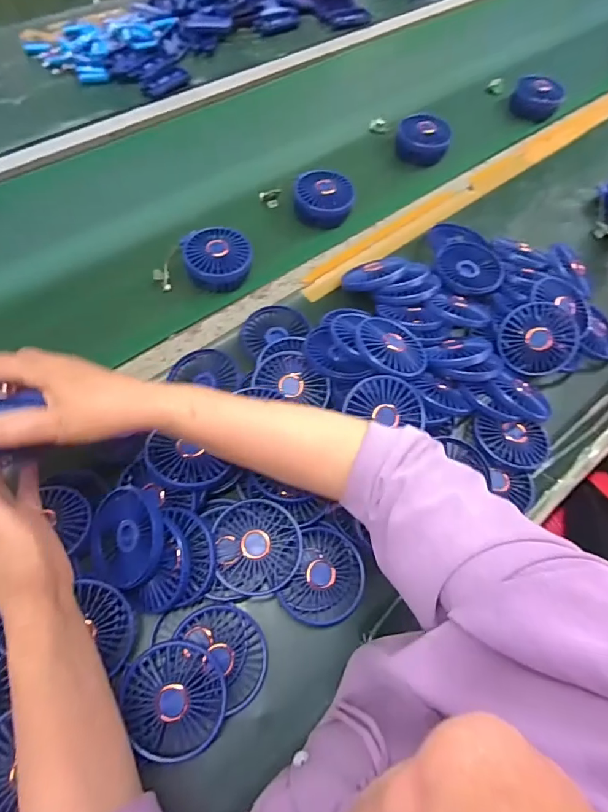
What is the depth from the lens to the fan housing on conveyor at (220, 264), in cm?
63.3
